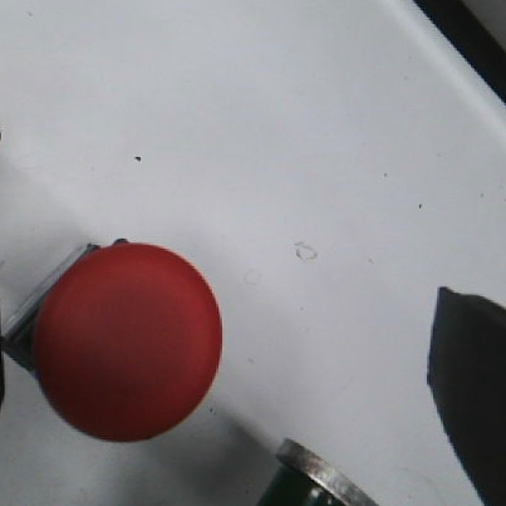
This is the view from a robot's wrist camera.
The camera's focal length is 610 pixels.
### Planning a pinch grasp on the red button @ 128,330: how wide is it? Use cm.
3.8 cm.

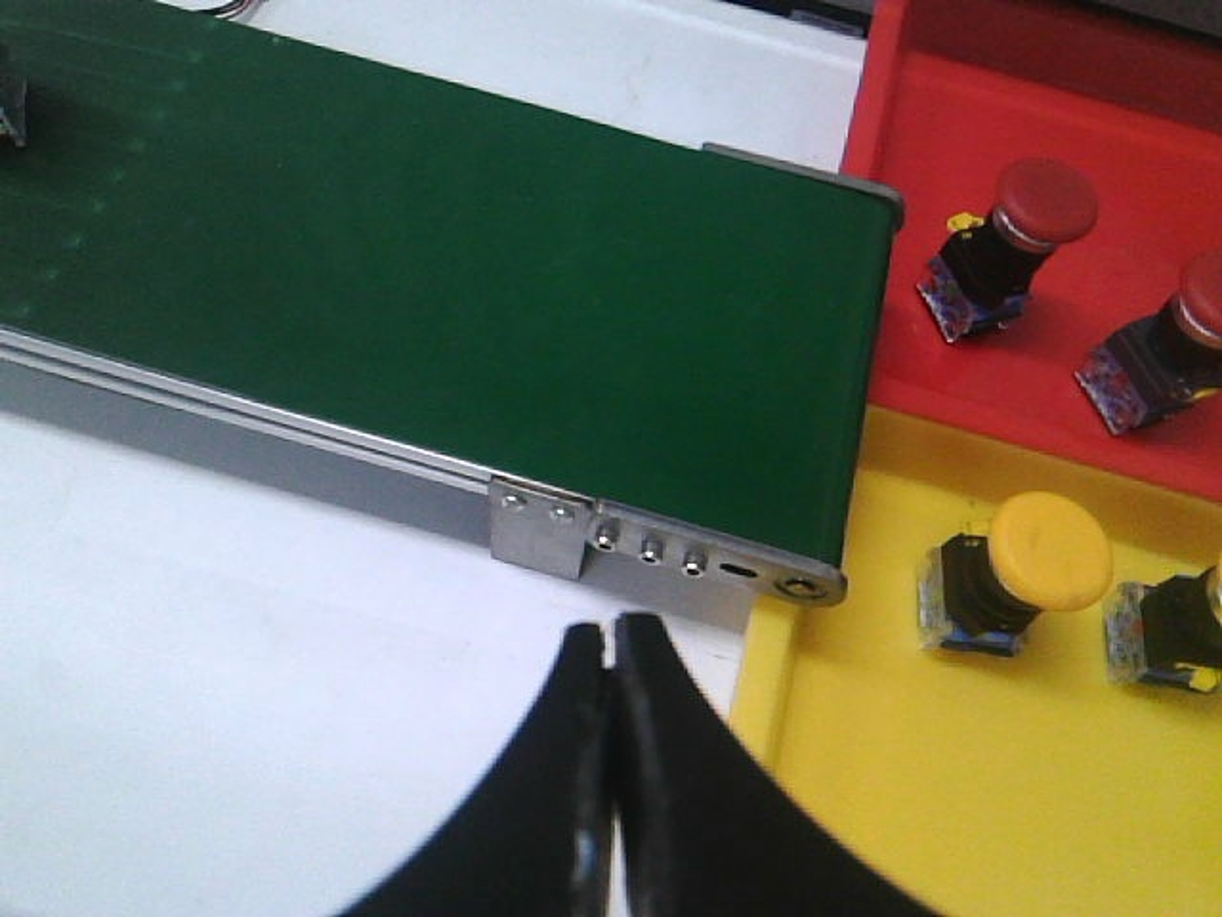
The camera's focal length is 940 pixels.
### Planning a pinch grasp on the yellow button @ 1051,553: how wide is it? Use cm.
3.6 cm.

